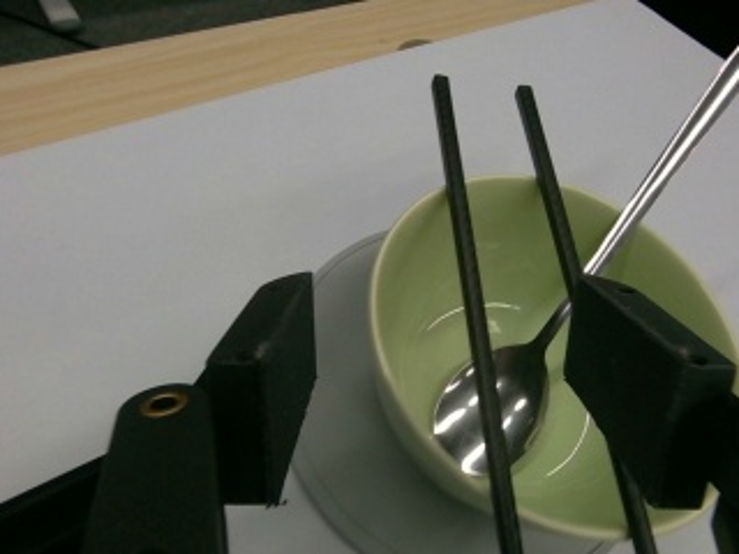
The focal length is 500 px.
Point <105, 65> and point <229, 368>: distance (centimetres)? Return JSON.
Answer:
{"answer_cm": 32.2}
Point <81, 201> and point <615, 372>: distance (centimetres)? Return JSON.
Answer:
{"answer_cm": 23.5}
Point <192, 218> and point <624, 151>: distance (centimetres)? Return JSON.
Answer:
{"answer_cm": 26.8}
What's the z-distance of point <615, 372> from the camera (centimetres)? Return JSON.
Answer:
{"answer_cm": 8.3}
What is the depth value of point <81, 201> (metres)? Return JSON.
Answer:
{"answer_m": 0.235}
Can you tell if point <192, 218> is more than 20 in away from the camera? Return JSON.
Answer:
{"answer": false}
